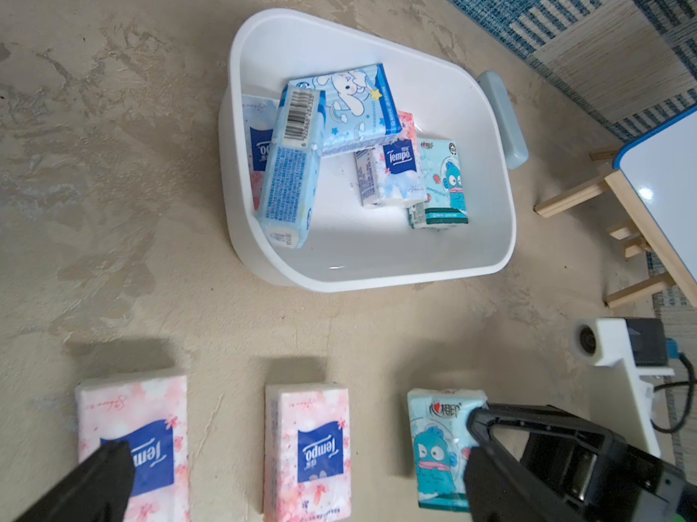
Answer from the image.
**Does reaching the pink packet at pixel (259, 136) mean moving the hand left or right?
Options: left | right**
left

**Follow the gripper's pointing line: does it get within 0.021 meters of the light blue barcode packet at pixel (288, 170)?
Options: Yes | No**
No

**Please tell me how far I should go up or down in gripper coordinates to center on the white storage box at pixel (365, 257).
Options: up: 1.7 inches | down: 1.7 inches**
down: 1.7 inches

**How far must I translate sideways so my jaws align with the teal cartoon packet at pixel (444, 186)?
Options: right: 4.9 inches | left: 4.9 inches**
right: 4.9 inches

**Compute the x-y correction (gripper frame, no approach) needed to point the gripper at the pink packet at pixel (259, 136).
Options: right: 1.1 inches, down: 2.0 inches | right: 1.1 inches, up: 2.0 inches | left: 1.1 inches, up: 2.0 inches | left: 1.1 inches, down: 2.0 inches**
left: 1.1 inches, up: 2.0 inches

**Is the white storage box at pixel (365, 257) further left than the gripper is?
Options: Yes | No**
No

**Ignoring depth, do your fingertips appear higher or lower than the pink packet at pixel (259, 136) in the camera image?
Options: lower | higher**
lower

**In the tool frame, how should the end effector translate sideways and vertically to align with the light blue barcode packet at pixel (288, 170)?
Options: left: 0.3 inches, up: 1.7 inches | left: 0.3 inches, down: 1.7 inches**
left: 0.3 inches, up: 1.7 inches

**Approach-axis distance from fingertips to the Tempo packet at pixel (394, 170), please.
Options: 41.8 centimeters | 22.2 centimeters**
22.2 centimeters

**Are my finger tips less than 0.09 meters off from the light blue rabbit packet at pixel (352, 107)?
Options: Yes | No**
No

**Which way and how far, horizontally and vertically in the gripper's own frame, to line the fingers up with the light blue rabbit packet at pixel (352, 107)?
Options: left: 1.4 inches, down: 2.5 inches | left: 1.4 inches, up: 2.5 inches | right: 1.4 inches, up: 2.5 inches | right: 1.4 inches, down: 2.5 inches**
right: 1.4 inches, up: 2.5 inches

